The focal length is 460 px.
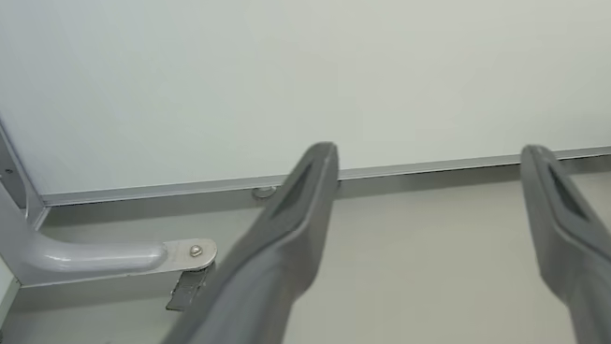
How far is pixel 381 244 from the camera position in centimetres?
69.4

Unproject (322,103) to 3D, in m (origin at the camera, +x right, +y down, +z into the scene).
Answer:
(0.023, -0.094, 0.628)

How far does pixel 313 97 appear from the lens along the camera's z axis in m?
0.622

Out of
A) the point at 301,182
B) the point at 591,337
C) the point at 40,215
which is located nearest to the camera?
the point at 591,337

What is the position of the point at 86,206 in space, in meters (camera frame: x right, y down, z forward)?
(-0.327, 0.049, 0.791)

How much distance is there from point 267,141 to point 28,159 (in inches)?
11.50

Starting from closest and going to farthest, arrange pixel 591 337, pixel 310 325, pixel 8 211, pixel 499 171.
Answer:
1. pixel 591 337
2. pixel 8 211
3. pixel 310 325
4. pixel 499 171

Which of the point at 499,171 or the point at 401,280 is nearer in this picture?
the point at 401,280

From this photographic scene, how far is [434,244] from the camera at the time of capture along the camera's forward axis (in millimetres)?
684

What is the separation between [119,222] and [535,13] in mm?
680

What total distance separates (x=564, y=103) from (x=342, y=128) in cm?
35.5

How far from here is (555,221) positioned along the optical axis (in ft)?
0.252

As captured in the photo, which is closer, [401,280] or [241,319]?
[241,319]

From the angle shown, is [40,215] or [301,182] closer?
[301,182]

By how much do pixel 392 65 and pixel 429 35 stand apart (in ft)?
0.206

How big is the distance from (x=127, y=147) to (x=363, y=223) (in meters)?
0.346

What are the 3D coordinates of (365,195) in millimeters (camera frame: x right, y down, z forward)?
(101, 40, 775)

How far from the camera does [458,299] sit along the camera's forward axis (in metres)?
0.610

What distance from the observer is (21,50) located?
0.561 m

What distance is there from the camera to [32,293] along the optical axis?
68.2 centimetres

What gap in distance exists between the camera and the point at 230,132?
650 mm

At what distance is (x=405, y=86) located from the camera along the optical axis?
61.6cm

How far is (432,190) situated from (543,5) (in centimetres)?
35.7
